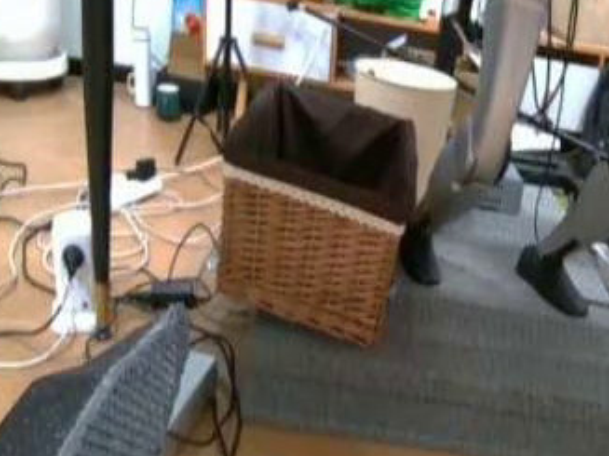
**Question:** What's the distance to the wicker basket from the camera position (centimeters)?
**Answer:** 101.3 cm

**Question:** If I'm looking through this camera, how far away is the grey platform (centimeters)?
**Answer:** 106.1 cm

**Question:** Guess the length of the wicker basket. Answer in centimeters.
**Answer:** 28.6 cm

